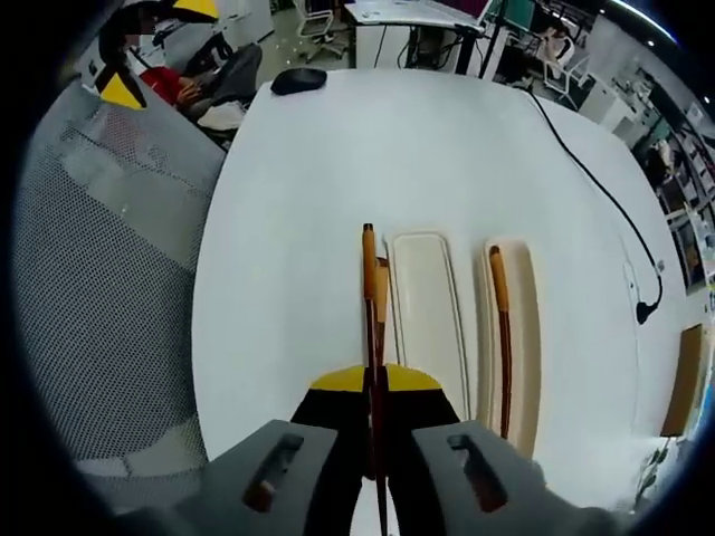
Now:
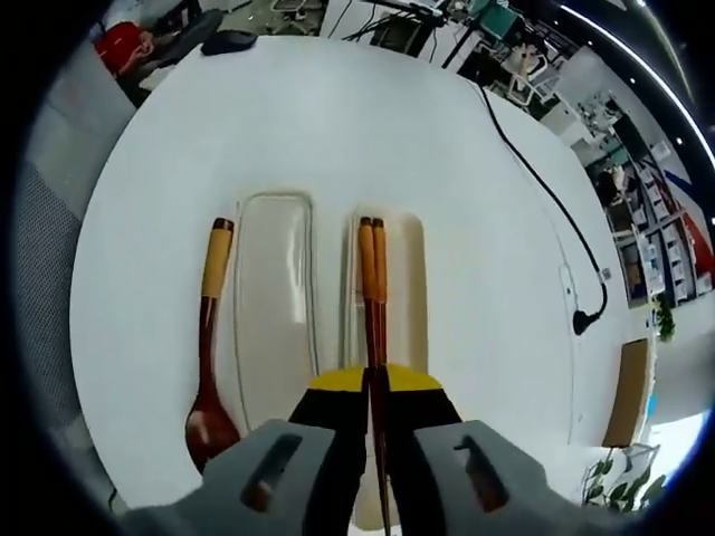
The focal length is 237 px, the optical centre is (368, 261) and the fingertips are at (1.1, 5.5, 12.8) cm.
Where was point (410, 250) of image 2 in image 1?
[523, 272]
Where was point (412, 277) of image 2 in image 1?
[525, 295]
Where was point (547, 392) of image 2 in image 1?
[617, 380]
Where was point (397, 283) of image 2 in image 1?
[514, 300]
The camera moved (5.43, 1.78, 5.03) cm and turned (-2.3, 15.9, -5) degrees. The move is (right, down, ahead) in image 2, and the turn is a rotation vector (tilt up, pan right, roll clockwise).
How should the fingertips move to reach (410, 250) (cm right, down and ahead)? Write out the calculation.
Same point in image 1: (523, 272)
Lens distortion: too large to triangulate
Depth ≈ 16.3 cm
Right of the camera = (x - centre x) · depth / focal length = (410 - 368) · 16.3 / 237 = 2.9 cm
Down from the camera = (y - centre y) · depth / focal length = (250 - 261) · 16.3 / 237 = -0.8 cm
From the fingertips = (right, down, depth) - fingertips = (2.9, -0.8, 16.3) - (1.1, 5.5, 12.8) = (1.8, -6.3, 3.5) cm
Would closing now pinch that exact spot? no
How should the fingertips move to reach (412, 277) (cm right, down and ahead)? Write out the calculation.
Same point in image 1: (525, 295)
Lens distortion: too large to triangulate
Depth ≈ 15.9 cm
Right of the camera = (x - centre x) · depth / focal length = (412 - 368) · 15.9 / 237 = 3.0 cm
Down from the camera = (y - centre y) · depth / focal length = (277 - 261) · 15.9 / 237 = 1.1 cm
From the fingertips = (right, down, depth) - fingertips = (3.0, 1.1, 15.9) - (1.1, 5.5, 12.8) = (1.9, -4.4, 3.1) cm
Would closing now pinch that exact spot? no
